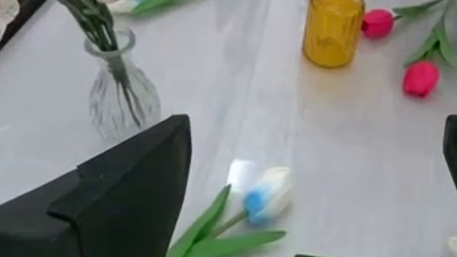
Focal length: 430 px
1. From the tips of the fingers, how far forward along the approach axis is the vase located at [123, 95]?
22.8 centimetres
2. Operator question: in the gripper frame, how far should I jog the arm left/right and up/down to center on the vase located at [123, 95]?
left 14.2 centimetres; down 8.7 centimetres
